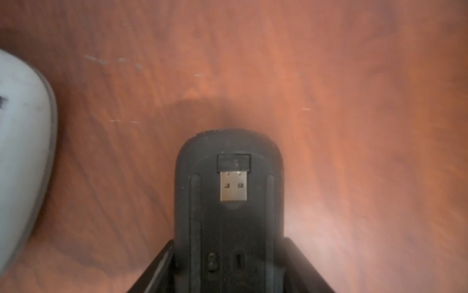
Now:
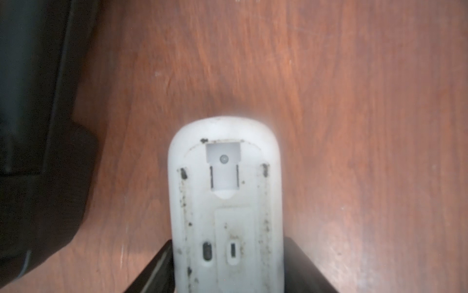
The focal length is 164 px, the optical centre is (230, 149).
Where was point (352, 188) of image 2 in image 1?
[196, 58]
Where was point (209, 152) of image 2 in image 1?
moved
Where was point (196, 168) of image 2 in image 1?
moved
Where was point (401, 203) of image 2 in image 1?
[238, 66]
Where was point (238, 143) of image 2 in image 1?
moved
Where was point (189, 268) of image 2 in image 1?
moved
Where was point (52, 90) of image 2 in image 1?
moved
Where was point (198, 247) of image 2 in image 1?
moved
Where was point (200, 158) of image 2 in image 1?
moved
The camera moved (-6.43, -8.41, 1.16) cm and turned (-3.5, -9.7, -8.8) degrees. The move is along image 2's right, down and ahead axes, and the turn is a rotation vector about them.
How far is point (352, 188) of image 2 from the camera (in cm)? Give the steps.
In image 1: (196, 58)
Lens distortion: small, but non-square pixels can throw off triangulation
Depth ≈ 9.3 cm
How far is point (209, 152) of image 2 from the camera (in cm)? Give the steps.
In image 1: it moved, so can't triangulate
Depth ≈ 6.9 cm
